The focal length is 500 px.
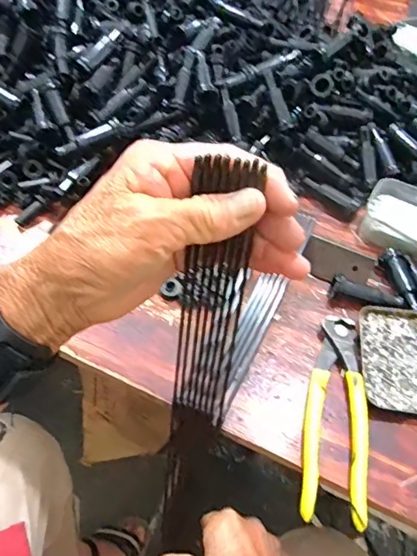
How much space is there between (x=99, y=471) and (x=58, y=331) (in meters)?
0.955

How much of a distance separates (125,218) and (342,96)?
0.420 m

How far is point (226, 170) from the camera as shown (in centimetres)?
25.1

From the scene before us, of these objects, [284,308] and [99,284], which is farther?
[284,308]

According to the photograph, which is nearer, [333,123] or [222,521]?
[222,521]

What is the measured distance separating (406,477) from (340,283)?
0.169 meters

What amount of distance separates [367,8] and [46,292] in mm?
764

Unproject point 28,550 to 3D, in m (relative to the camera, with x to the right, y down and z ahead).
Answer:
(-0.184, 0.280, 0.513)

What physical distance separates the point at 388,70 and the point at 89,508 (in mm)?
1021

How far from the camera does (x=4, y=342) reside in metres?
0.244

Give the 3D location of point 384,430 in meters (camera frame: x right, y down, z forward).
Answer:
(0.140, 0.121, 0.390)

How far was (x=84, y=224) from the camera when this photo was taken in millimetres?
238

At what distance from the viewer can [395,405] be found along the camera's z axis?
15.82 inches

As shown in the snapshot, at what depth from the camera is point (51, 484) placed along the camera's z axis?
579mm

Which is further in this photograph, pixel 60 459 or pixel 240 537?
pixel 60 459

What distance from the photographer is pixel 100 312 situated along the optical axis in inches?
10.21

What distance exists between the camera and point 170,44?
0.571m

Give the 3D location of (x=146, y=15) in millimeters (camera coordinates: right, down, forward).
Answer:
(-72, -302, 584)

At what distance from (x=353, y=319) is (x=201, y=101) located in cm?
26.9

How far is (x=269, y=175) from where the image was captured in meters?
0.246

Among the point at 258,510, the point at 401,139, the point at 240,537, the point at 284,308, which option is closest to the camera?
the point at 240,537

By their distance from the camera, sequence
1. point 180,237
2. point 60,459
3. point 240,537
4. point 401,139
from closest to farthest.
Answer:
point 180,237 → point 240,537 → point 401,139 → point 60,459

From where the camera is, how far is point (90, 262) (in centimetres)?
23.2
